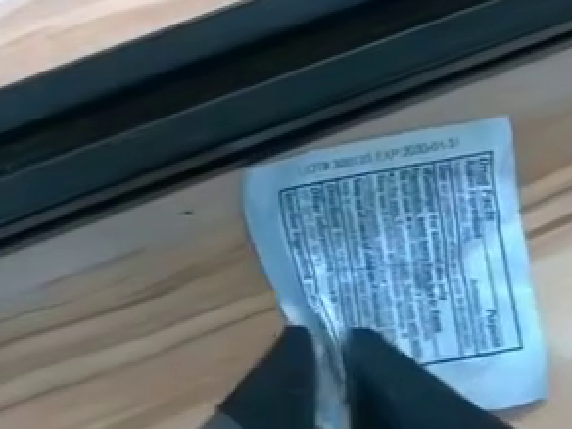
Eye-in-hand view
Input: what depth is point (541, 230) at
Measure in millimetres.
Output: Around 99 millimetres
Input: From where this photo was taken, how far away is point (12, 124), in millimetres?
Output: Around 90 millimetres
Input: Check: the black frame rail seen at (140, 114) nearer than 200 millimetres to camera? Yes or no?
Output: Yes
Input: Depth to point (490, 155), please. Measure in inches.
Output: Around 4 inches
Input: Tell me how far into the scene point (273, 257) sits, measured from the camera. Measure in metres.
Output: Around 0.10 metres
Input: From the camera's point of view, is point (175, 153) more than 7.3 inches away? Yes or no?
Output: No
